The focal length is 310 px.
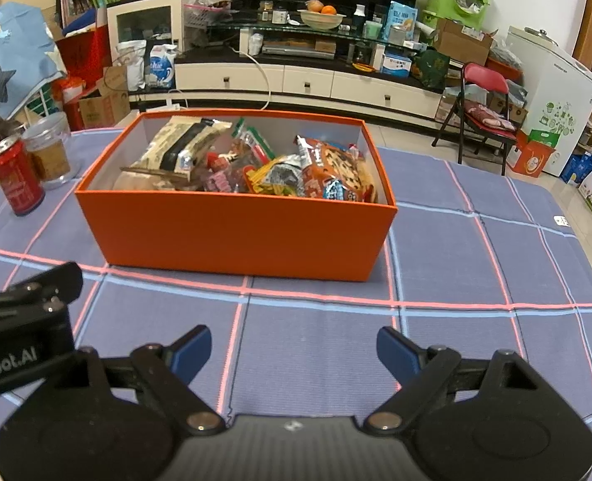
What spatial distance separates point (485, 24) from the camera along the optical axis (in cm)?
134.9

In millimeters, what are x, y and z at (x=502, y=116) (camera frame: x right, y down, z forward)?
(1025, -629, 1199)

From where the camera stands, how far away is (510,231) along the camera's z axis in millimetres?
405

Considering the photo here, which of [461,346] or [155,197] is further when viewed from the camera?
[461,346]

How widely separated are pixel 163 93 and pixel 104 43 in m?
0.549

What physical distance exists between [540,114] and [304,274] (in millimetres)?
1881

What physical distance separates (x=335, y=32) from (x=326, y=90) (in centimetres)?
32.3

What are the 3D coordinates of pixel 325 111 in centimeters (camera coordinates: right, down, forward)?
(15.1, -66.2, 148.4)

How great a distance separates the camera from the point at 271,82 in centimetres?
138.8

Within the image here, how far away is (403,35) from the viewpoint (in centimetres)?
123.2

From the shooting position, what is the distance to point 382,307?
29.6 centimetres

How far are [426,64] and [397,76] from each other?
0.547ft

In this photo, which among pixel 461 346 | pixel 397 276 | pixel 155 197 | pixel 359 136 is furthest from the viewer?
pixel 359 136

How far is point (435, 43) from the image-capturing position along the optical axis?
4.306 feet

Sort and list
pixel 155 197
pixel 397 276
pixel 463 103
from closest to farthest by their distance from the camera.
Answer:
pixel 155 197, pixel 397 276, pixel 463 103

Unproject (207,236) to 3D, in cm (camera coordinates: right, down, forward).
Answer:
(-7.8, -0.4, 26.4)

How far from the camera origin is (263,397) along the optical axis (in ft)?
0.741

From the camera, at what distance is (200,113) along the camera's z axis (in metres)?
0.349

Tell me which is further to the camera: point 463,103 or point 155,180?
point 463,103

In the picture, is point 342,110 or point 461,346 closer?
point 461,346

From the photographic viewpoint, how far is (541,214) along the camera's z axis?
1.503 feet

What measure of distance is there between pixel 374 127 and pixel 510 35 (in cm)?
124.5

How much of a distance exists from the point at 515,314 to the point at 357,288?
0.679 feet
